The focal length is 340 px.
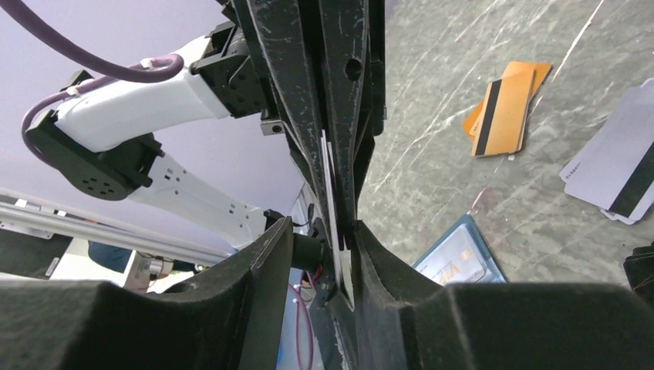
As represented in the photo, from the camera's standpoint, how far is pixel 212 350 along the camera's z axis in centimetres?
5.6

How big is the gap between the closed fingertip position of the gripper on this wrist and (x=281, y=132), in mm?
86

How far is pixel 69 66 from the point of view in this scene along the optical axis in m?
0.657

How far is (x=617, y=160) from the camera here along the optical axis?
0.754 feet

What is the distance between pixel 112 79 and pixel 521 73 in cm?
40.4

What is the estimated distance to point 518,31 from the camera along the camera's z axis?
0.360m

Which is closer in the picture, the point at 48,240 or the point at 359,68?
the point at 359,68

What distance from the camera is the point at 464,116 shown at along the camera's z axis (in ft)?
1.307

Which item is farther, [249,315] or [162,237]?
[162,237]

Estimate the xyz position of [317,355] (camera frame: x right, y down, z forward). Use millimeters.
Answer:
(-25, 272, 525)

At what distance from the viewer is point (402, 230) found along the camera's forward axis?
435 mm

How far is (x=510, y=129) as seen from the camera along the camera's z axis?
31.9cm

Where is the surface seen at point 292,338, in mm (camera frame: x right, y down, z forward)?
(-76, 289, 624)

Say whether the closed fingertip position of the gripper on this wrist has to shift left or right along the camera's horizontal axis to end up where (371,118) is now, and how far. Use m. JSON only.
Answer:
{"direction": "right", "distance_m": 0.028}

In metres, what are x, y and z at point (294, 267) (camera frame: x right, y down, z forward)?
(-0.069, 0.151, 0.602)

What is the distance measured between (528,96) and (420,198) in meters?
0.167

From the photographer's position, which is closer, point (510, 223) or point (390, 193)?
point (510, 223)

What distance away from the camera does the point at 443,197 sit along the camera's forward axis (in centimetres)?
38.4

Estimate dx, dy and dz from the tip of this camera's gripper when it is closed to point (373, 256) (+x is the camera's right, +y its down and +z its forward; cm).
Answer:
(1.8, 0.2, -5.2)

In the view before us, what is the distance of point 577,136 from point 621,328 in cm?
29.3

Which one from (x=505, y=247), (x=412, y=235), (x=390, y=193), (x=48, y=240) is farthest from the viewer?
(x=48, y=240)

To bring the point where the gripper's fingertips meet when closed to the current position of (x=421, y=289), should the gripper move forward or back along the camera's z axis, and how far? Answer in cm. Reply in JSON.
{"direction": "back", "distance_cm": 7.8}

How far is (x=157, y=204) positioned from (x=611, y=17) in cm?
52.3

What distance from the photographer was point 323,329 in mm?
530

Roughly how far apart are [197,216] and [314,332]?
0.886 ft

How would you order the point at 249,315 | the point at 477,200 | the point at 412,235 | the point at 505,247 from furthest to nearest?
the point at 412,235
the point at 477,200
the point at 505,247
the point at 249,315

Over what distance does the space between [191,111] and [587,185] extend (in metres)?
0.328
